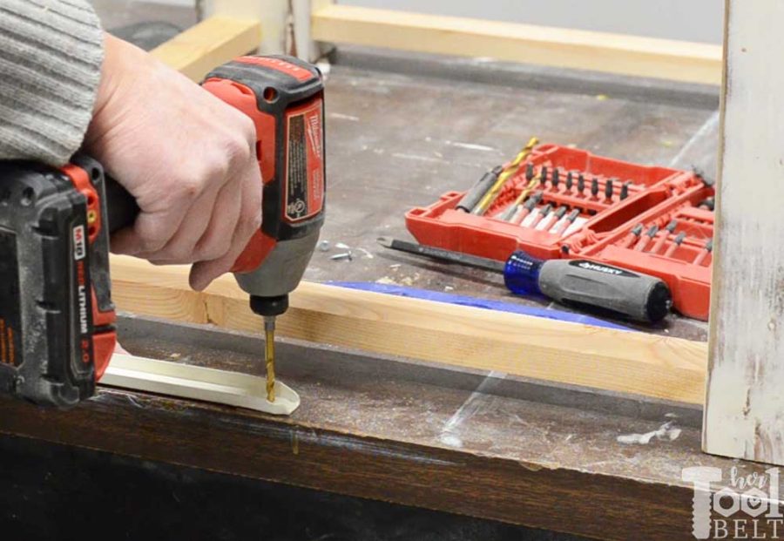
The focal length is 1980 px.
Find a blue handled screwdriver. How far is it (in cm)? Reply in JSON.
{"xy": [566, 281], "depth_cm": 136.2}
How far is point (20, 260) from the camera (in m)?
1.011
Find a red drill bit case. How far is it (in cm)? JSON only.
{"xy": [594, 220], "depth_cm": 144.3}
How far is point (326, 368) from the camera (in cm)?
127.1
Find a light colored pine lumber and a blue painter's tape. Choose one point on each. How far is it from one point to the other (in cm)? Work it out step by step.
Light colored pine lumber: at (429, 330), depth ≈ 123.4 cm
Blue painter's tape: at (476, 302), depth ≈ 137.7 cm
Offset across the image ≈ 3.8 cm
Depth offset = 137.7 - 123.4 = 14.3 cm
Total distance = sqrt(offset across the image^2 + depth offset^2) = sqrt(3.8^2 + 14.3^2) = 14.8 cm
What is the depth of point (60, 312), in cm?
101.5
